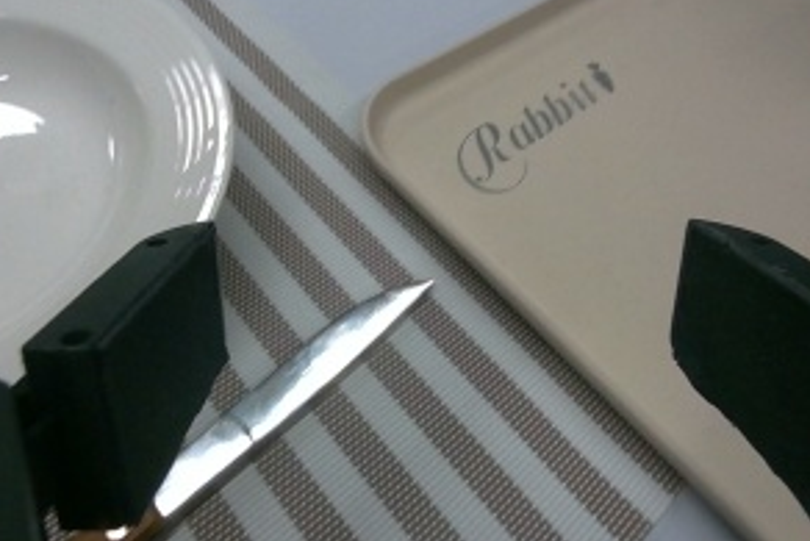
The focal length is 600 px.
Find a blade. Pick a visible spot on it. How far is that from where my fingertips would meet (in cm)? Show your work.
Where the fingertips would meet: pixel (453, 251), depth ≈ 11.4 cm
Blade: pixel (300, 364), depth ≈ 19.1 cm
Ahead = object depth - fingertip depth = 19.1 - 11.4 = 7.7 cm
Right of the fingertips ≈ -4.2 cm
Down from the fingertips ≈ 4.1 cm
Distance = sqrt(ahead^2 + right^2 + down^2) = sqrt(7.7^2 + (-4.2)^2 + 4.1^2) = 9.7 cm
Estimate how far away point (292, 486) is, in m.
0.173
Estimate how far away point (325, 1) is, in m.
0.308
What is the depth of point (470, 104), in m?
0.267
